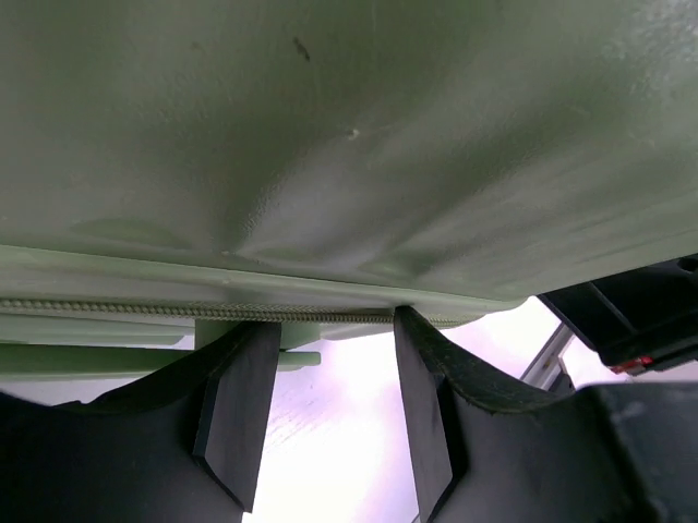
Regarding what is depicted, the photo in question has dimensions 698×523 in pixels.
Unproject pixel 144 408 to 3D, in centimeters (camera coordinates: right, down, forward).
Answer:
(-3.0, 2.0, 6.2)

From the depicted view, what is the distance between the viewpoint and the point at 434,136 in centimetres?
6.2

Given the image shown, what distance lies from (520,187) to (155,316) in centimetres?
9.2

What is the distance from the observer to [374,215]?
0.08 metres

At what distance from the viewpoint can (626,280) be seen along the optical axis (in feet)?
0.73

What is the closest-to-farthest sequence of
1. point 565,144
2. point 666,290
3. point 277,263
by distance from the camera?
point 565,144, point 277,263, point 666,290

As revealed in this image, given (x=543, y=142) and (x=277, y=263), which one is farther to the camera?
(x=277, y=263)

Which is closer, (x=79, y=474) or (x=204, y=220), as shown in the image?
(x=79, y=474)

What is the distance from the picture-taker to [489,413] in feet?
0.17

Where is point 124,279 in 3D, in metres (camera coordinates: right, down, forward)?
(-0.047, 0.002, 0.088)

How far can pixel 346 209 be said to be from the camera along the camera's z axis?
0.257 ft

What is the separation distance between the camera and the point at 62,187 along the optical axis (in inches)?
2.46

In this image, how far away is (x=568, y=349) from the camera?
0.54 m

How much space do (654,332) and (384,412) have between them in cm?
17.7

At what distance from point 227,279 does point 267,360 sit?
0.04 m

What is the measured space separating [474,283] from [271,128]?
0.09 meters

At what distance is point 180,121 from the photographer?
54mm

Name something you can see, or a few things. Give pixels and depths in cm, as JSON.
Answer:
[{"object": "luggage", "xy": [349, 142], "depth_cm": 6.1}]
